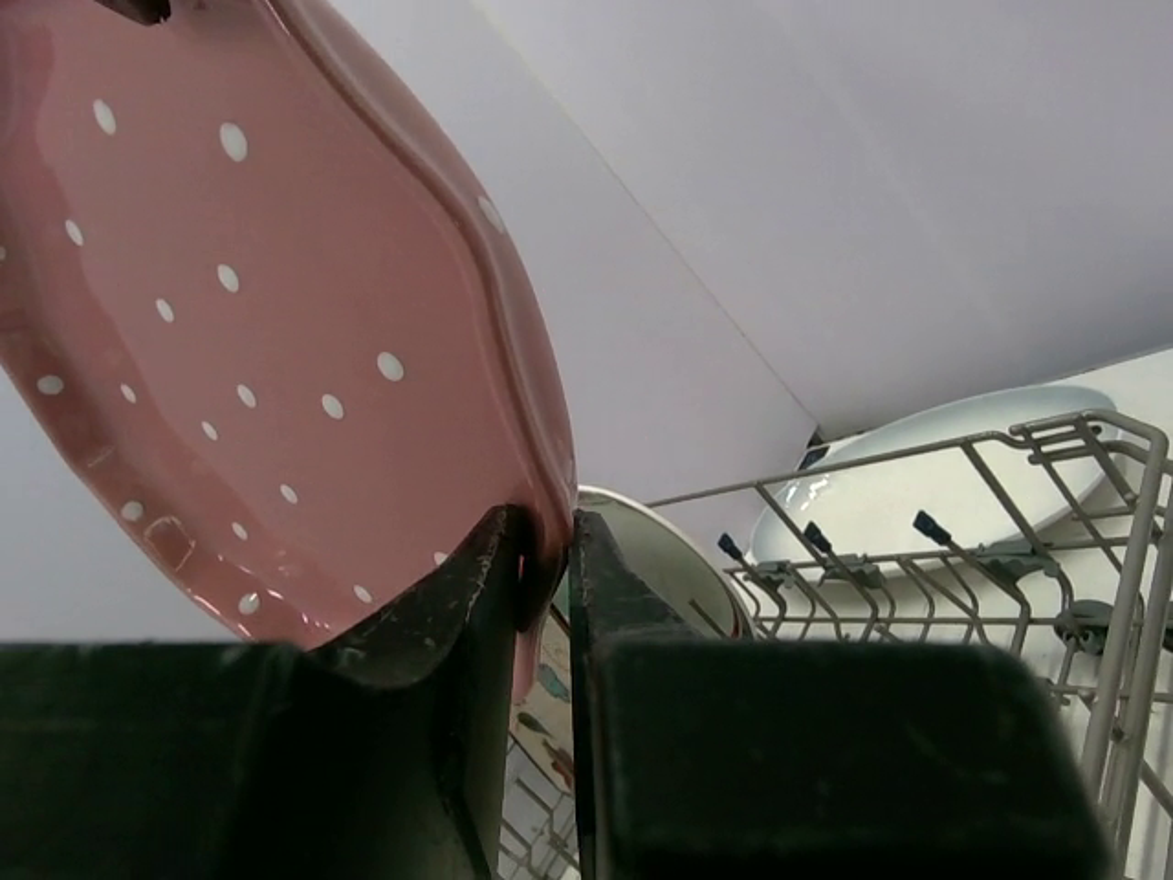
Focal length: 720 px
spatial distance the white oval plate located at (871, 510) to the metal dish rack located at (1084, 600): 24 centimetres.
